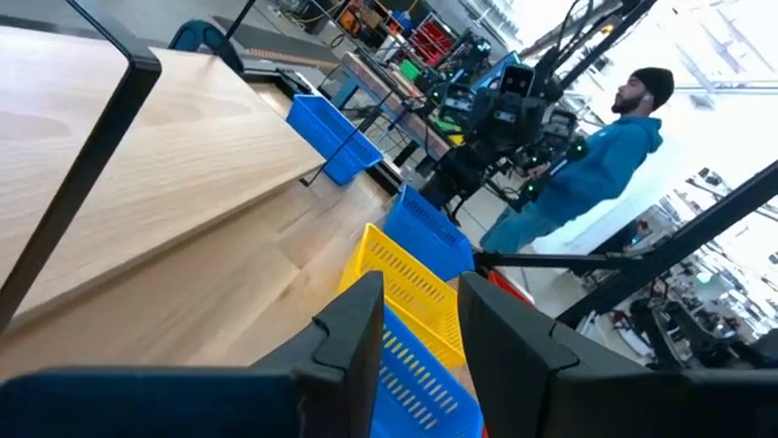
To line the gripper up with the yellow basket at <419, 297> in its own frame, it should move 23mm right and 197mm down.
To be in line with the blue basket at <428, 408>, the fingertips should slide 22mm right.
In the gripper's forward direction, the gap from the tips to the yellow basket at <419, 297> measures 330mm.
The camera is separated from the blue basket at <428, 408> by 353mm.
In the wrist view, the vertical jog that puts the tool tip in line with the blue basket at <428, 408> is 222mm down.
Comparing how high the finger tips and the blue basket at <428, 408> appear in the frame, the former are higher.
